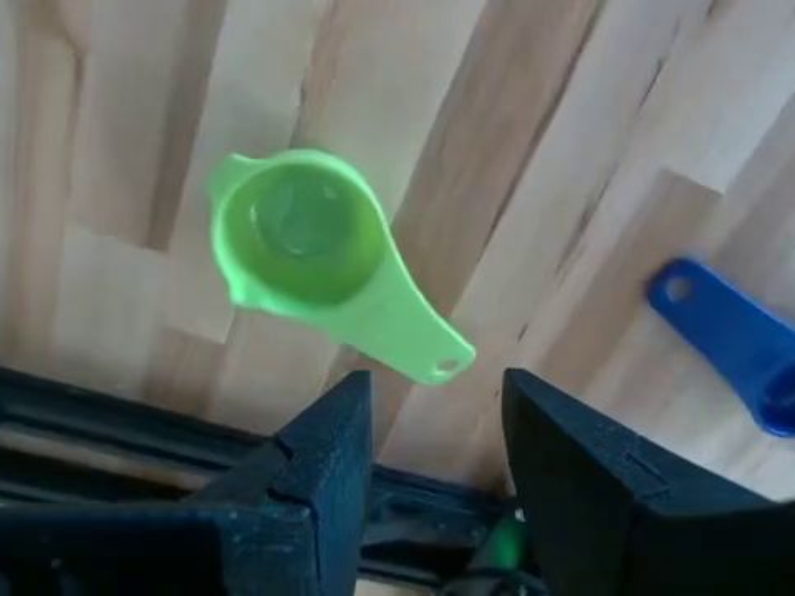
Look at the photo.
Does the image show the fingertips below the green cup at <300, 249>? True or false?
true
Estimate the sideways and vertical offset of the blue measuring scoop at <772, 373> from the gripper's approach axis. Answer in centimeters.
right: 17.1 cm and down: 6.7 cm
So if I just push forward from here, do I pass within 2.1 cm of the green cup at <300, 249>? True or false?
false
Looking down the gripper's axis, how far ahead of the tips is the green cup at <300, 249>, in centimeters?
13.0 cm
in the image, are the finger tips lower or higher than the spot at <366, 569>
higher
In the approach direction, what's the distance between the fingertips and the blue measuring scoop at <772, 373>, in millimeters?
131 mm
